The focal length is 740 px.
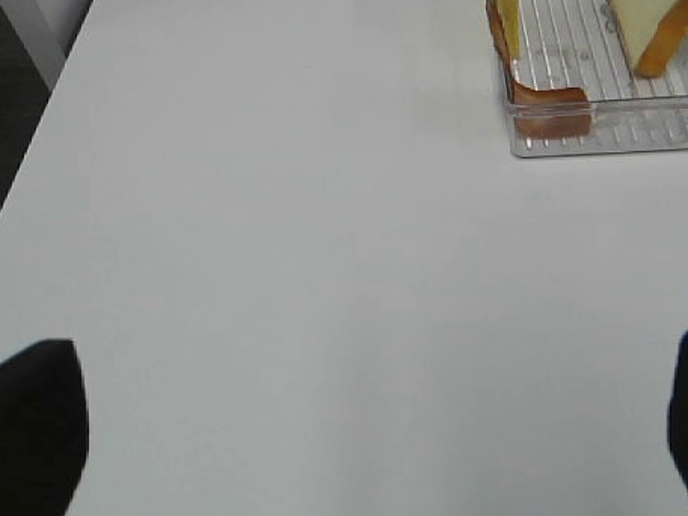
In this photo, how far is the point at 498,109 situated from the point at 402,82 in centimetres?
7.3

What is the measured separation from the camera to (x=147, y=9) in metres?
0.603

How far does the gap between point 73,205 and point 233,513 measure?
0.757ft

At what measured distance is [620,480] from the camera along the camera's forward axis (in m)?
0.348

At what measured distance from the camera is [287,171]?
483 mm

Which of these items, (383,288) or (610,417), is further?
(383,288)

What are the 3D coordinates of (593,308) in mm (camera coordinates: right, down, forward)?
(134, 27, 400)

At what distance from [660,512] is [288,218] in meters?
0.253

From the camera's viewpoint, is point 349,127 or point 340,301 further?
point 349,127

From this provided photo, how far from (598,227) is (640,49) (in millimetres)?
141

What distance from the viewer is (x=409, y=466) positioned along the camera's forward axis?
1.194 ft

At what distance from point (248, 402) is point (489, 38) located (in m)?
0.318

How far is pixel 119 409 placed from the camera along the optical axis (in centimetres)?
40.0

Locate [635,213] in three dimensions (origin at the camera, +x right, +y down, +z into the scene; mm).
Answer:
(172, -26, 434)

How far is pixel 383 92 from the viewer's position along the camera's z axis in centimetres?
51.6

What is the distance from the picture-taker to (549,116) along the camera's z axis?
444mm

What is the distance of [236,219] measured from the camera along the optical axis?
46.4 centimetres

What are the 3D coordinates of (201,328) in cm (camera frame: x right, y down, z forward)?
(-7.9, 3.8, 42.2)

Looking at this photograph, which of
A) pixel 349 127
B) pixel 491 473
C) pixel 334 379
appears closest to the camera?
pixel 491 473

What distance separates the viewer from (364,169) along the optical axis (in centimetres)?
47.7

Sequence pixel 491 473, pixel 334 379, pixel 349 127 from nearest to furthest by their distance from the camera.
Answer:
pixel 491 473, pixel 334 379, pixel 349 127

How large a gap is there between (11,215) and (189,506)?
23.5 centimetres
